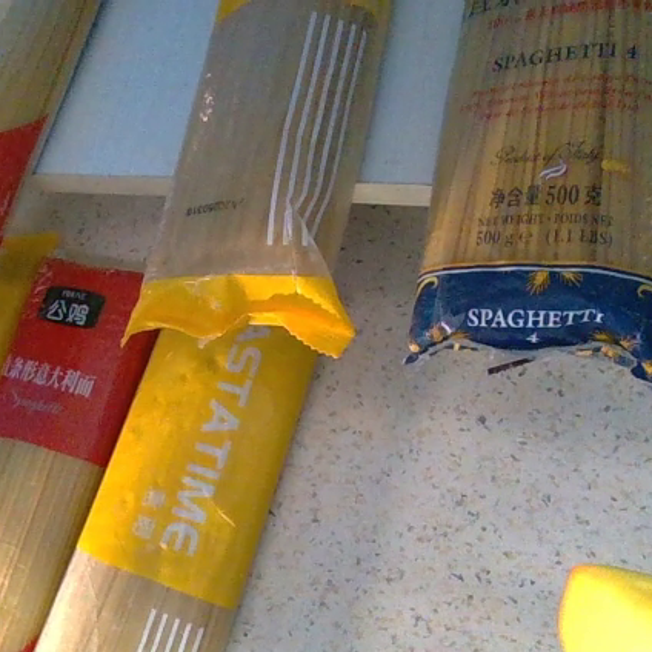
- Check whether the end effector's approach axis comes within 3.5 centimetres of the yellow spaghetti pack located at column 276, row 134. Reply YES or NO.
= NO.
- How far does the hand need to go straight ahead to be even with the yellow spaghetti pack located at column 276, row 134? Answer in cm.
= 17.6
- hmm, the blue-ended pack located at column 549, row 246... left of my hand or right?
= right
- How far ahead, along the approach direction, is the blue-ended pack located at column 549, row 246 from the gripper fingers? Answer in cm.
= 11.9
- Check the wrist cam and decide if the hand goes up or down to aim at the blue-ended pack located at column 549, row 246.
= up
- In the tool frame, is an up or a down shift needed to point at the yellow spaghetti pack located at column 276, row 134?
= up
